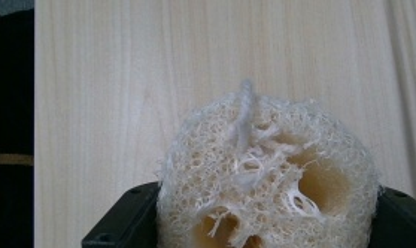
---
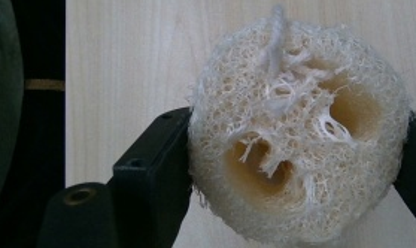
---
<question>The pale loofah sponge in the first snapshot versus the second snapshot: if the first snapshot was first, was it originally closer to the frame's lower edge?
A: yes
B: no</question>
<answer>A</answer>
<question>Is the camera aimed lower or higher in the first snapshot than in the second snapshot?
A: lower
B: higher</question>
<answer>B</answer>
